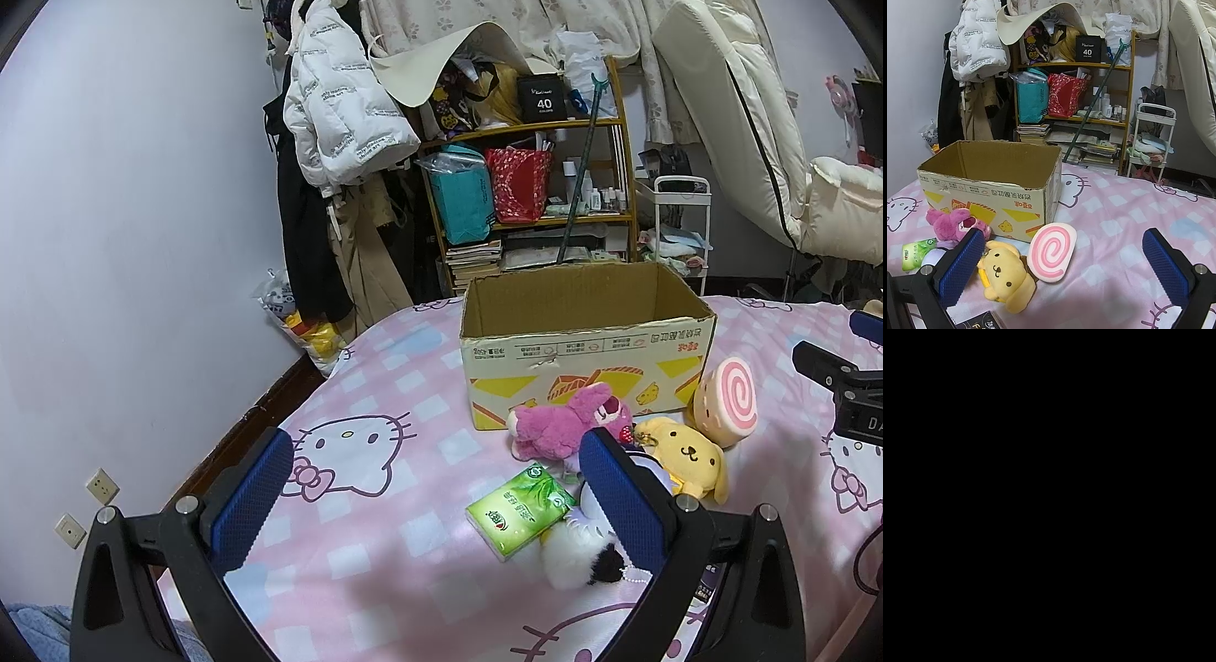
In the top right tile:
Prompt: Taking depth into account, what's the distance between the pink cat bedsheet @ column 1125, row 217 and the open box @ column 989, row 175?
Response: Around 30.7 centimetres, point to point.

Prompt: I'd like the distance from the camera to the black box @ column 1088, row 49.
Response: The black box @ column 1088, row 49 sits about 86.8 centimetres away.

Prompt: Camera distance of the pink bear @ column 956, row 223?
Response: 25.2 centimetres, roughly.

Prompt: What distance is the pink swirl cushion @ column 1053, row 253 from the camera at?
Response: Looks like 20.8 centimetres.

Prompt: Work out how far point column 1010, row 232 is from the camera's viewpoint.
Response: Its depth is about 28.1 centimetres.

